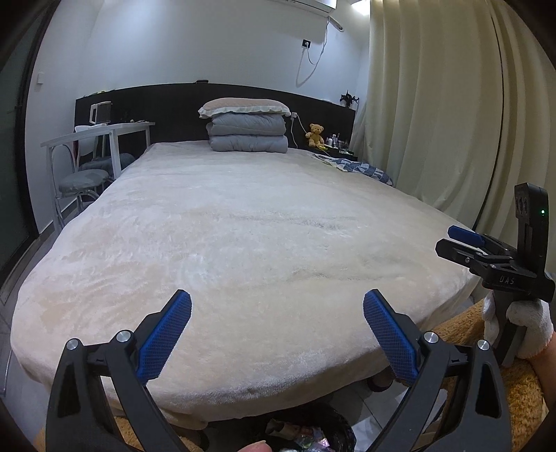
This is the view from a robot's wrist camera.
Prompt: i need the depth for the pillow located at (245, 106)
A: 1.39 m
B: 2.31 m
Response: A: 1.39 m

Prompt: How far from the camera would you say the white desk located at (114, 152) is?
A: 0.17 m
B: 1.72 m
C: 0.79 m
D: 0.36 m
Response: C: 0.79 m

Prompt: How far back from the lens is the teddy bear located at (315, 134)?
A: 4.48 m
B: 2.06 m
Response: B: 2.06 m

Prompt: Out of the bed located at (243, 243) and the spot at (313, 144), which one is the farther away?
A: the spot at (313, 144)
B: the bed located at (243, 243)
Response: A: the spot at (313, 144)

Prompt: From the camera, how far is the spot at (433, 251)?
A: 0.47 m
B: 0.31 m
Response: A: 0.47 m

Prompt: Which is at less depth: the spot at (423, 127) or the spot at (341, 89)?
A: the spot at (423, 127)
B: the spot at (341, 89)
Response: A: the spot at (423, 127)

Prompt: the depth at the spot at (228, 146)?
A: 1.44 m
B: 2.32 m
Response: A: 1.44 m

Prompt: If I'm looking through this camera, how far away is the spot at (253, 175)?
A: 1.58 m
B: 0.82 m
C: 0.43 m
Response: B: 0.82 m

